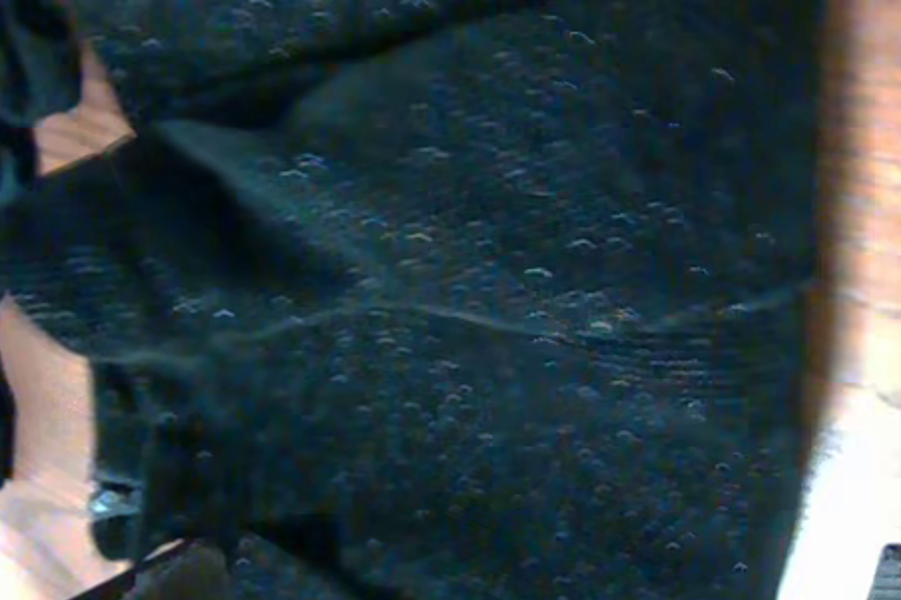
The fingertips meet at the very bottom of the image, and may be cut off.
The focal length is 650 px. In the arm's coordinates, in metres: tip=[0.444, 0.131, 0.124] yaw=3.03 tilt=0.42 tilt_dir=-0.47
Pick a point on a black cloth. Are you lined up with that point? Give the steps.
Black cloth: pixel (421, 272)
Spot straight below the gripper: (688, 387)
Error right in the image ≈ -0.078 m
Error up in the image ≈ 0.031 m
Image right, in the arm's axes = (cos(yaw), sin(yaw)) = (cos(3.03), sin(3.03)) = (-0.994, 0.111)
Image up, in the arm's axes = (-sin(yaw), cos(yaw)) = (-0.111, -0.994)
Move = error right × image right + error up × image up = -0.078 × (-0.994, 0.111) + 0.031 × (-0.111, -0.994) = (0.074, -0.039) m
New position = tip + move = (0.444, 0.131) + (0.074, -0.039) = (0.518, 0.092) m
Length of the move = √(0.074² + (-0.039)²) = 0.084 m
Lined up (within 0.02 m)? 0.084 ≥ 0.02, so no
